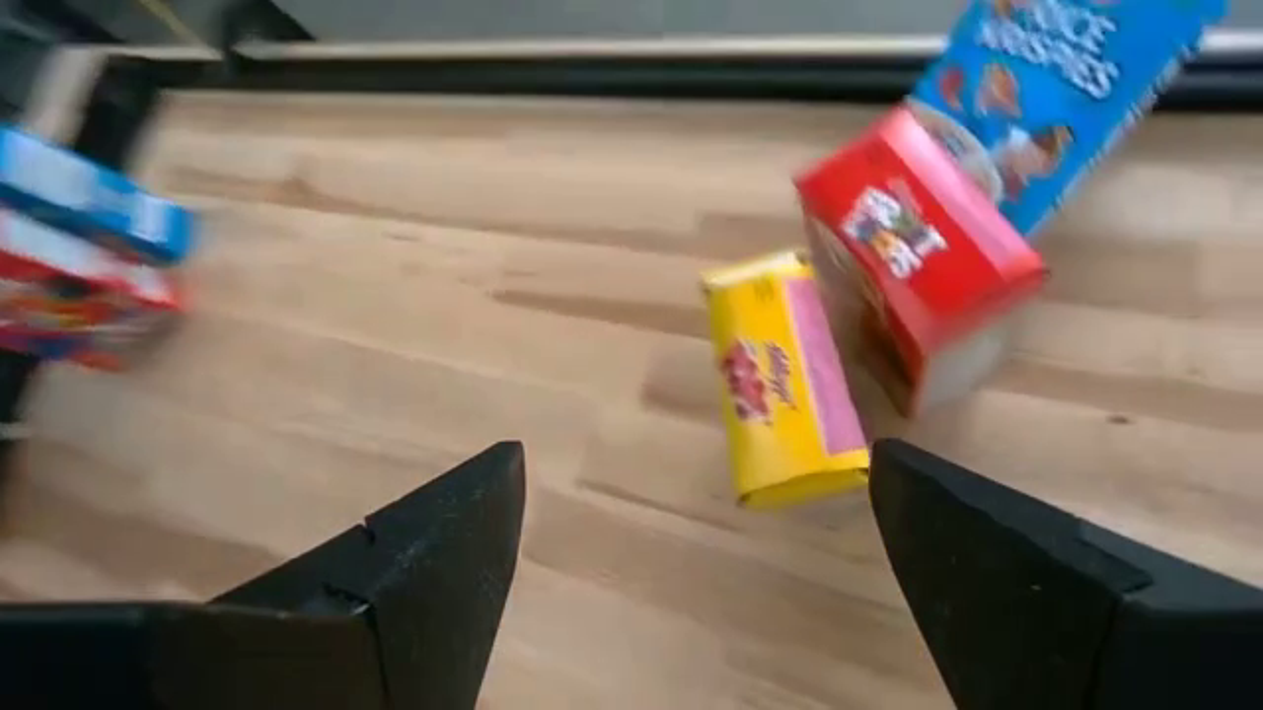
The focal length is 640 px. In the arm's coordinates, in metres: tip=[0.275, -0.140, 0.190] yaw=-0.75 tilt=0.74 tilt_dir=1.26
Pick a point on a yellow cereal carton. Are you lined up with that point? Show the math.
Yellow cereal carton: at (796, 434)
Spot straight below the gripper: (788, 503)
Offset right in the picture ≈ 0.005 m
Offset up in the picture ≈ 0.018 m
Picture right, in the arm's axes = (cos(yaw), sin(yaw)) = (cos(-0.75), sin(-0.75)) = (0.732, -0.682)
Picture up, in the arm's axes = (-sin(yaw), cos(yaw)) = (0.682, 0.732)
Move = offset right · picture right + offset up · picture up = 0.005 · (0.732, -0.682) + 0.018 · (0.682, 0.732) = (0.016, 0.010) m
Goal = tip + move = (0.275, -0.140) + (0.016, 0.010) = (0.291, -0.130) m
Length of the move = √(0.016² + 0.010²) = 0.019 m
Lined up (within 0.02 m)? 0.019 < 0.02, so yes
